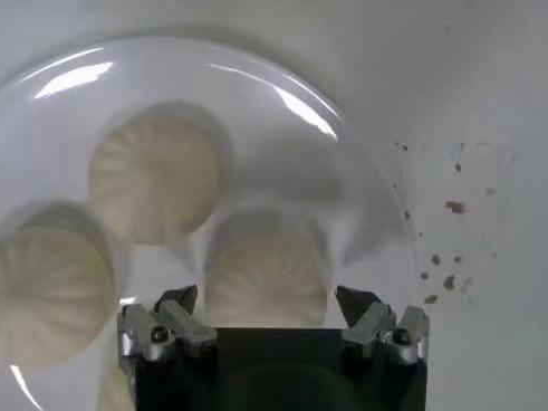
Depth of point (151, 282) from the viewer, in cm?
~23.6 cm
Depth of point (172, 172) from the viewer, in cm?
~21.4 cm
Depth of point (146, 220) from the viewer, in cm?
~21.2 cm
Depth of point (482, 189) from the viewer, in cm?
~28.2 cm
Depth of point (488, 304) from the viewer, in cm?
~28.1 cm
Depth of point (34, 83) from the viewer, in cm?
~20.7 cm
